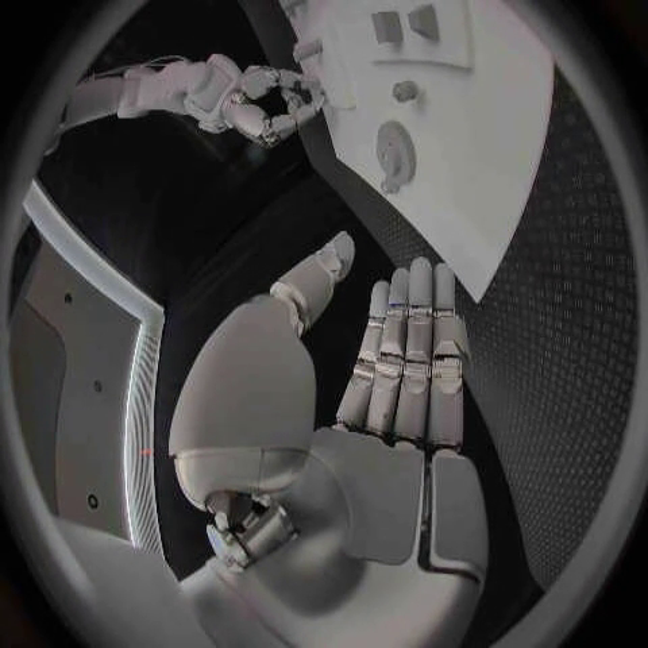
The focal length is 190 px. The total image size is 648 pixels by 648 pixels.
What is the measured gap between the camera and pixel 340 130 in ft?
0.89

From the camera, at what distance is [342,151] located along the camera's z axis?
0.33 m

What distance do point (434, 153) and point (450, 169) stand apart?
0.069 ft

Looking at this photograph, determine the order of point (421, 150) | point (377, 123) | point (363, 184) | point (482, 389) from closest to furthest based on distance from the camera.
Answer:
point (421, 150)
point (377, 123)
point (482, 389)
point (363, 184)

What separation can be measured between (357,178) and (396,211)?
139 millimetres

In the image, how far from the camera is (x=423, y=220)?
204mm

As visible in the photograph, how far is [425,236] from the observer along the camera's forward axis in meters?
0.22

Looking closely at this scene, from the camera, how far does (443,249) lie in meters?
0.19

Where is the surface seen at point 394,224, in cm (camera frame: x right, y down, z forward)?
(12.0, -14.3, 29.3)

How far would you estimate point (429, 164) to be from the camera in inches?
5.42

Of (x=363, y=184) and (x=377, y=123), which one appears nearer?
(x=377, y=123)

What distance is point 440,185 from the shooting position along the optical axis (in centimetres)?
14.1

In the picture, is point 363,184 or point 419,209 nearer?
point 419,209

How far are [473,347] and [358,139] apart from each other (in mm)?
320

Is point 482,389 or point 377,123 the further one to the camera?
point 482,389

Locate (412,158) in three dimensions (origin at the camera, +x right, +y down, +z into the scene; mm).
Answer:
(90, -141, 151)

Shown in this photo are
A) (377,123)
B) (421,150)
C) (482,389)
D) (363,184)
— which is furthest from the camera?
(363,184)

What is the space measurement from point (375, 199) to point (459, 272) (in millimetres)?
207

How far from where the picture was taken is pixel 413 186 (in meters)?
0.18

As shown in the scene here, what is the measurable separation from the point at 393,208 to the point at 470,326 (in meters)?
0.19

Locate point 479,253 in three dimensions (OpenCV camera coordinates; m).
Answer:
(0.147, -0.056, 0.134)

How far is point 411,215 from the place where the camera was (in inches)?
8.86

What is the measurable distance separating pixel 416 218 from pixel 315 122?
36.5 cm
